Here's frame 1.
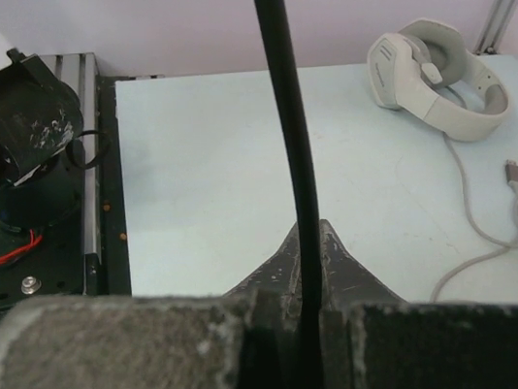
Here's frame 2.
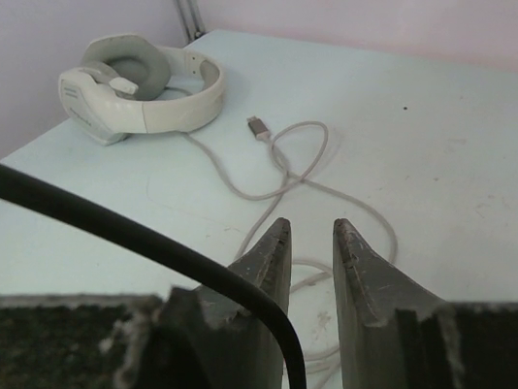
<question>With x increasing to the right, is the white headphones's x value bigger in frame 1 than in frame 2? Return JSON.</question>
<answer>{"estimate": "yes"}</answer>
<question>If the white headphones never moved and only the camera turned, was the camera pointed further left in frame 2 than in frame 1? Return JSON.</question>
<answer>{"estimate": "no"}</answer>
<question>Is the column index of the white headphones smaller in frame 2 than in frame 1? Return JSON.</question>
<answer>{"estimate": "yes"}</answer>
